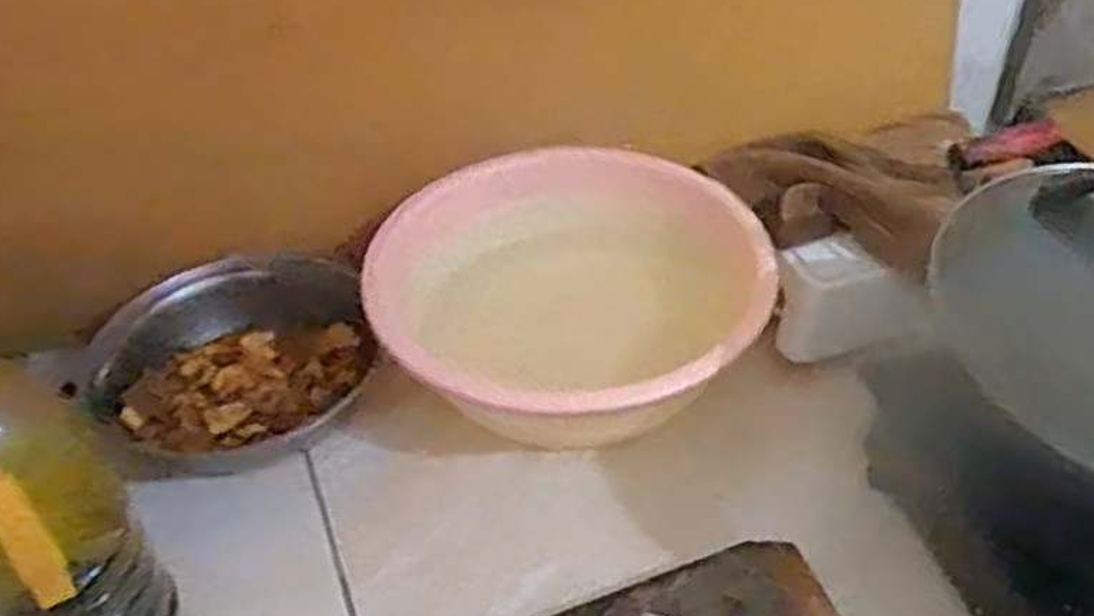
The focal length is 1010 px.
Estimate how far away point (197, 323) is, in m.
0.81
